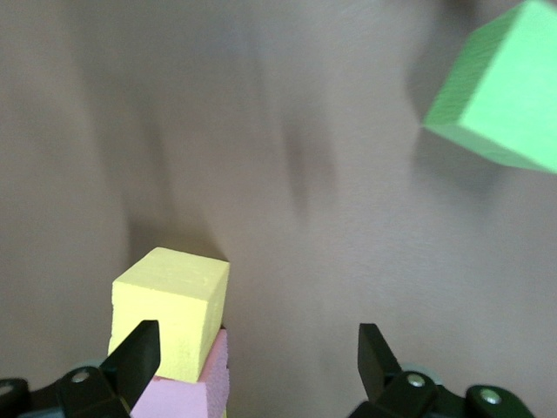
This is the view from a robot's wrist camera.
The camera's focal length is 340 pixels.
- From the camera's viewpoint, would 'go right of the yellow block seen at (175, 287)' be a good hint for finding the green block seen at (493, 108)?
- yes
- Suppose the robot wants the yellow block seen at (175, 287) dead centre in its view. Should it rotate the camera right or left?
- left
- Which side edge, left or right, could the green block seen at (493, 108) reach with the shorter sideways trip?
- right
